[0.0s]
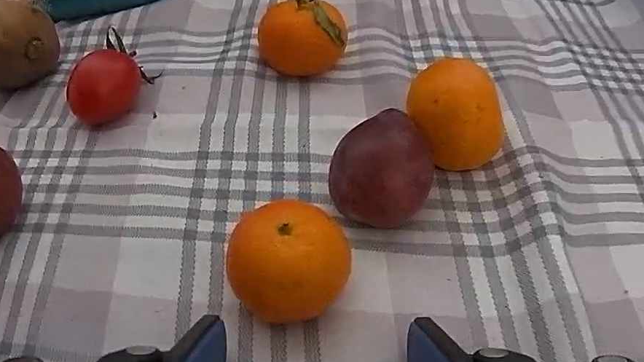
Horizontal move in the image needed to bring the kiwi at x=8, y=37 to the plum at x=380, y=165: right.
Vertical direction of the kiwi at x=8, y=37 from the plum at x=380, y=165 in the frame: up
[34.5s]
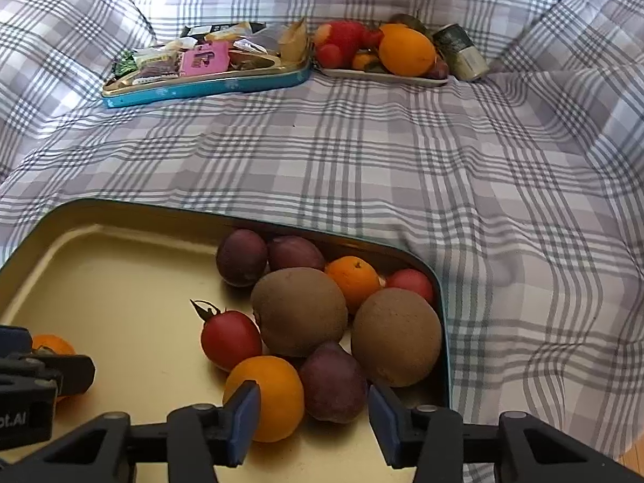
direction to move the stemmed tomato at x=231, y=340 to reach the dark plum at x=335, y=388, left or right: right
